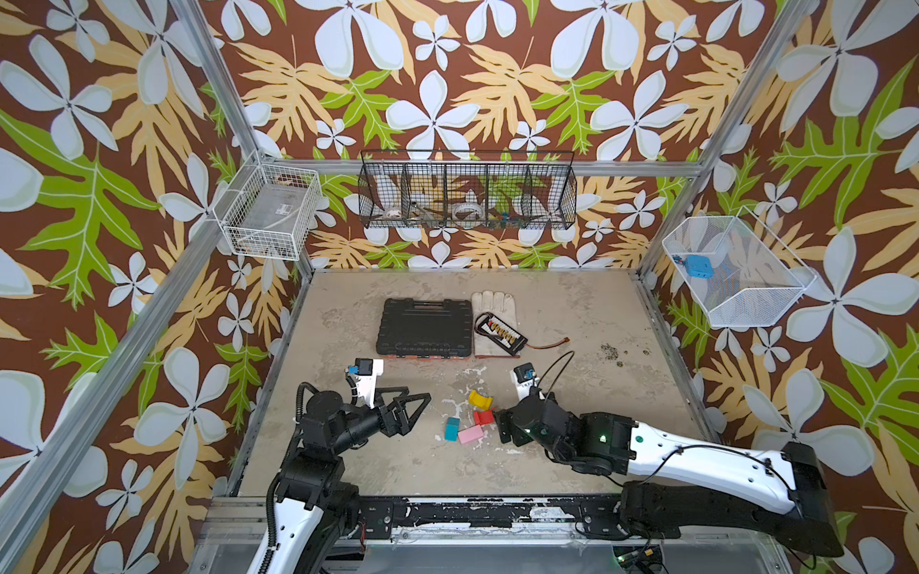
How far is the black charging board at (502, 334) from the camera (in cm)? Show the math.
Edges: (482, 320), (523, 349)
True span: about 14.7 cm
Span in pixels = sqrt((523 - 482)^2 + (349 - 320)^2) = 50 px
Focal length: about 350 px
Distance = focal length * true span / span in pixels = 350 * 14.7 / 50 = 102.9 cm
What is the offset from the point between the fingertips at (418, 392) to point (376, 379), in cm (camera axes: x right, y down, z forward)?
-7.1, -4.0, -6.5
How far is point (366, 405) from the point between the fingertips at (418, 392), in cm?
11.0
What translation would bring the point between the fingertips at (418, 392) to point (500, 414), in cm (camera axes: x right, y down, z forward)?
16.1, 2.7, -5.9
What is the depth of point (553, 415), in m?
0.528
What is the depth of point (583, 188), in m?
1.021
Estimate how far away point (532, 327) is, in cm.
107.0
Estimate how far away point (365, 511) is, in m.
0.764
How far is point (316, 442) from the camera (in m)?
0.556
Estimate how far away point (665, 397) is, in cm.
94.3
